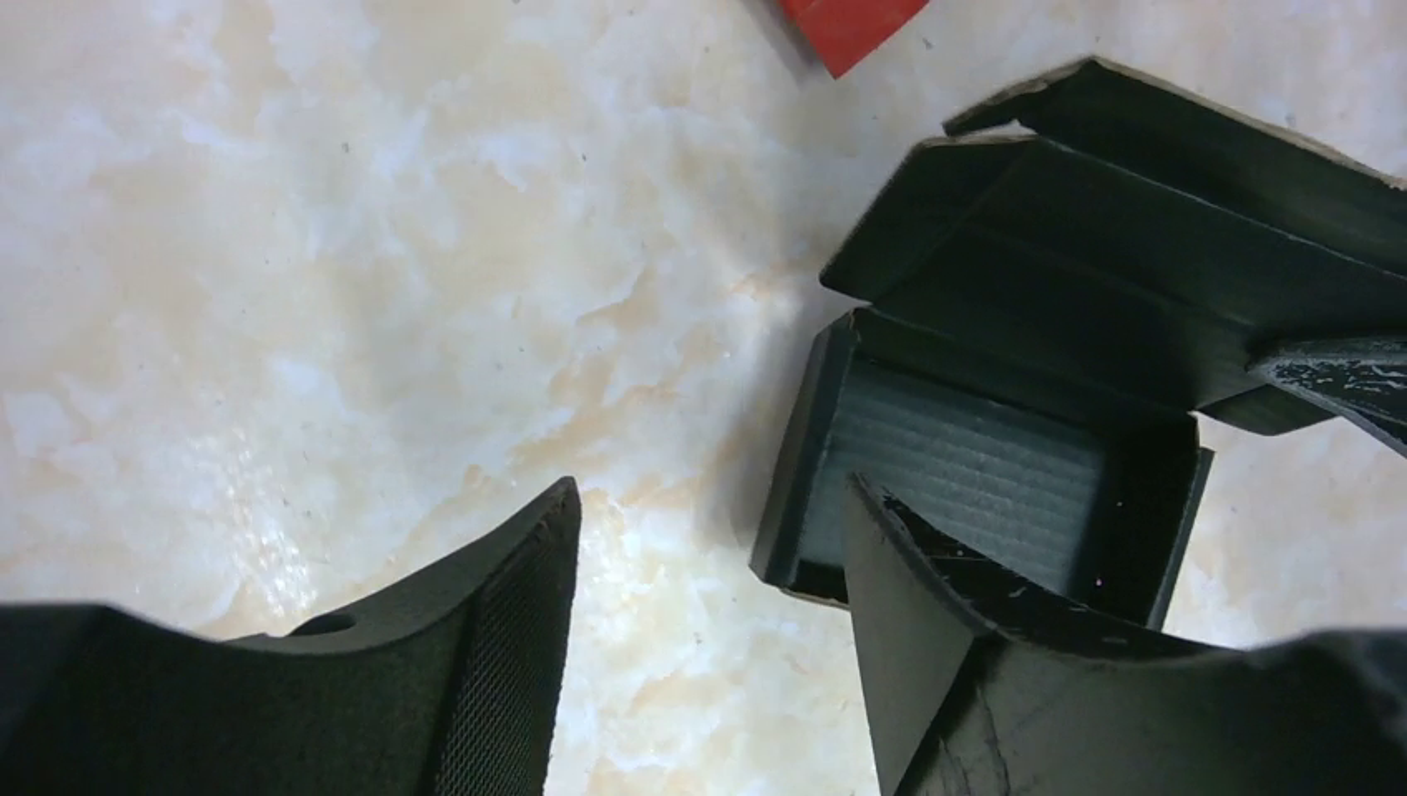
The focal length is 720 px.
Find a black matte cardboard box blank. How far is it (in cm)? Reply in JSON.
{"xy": [1082, 257], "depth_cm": 16.8}
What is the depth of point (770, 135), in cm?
22.5
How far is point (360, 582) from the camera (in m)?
0.213
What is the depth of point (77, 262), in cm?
18.5
